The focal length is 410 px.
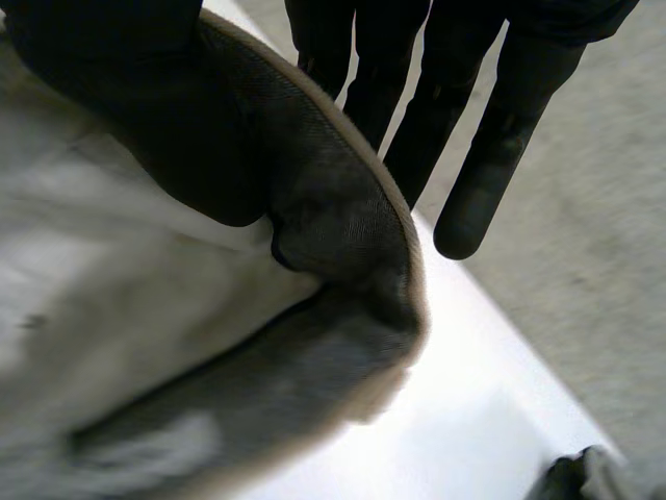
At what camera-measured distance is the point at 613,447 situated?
545mm

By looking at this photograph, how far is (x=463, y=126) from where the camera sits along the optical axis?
559 millimetres

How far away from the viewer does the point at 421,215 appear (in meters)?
0.616

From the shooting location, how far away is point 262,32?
0.683 metres
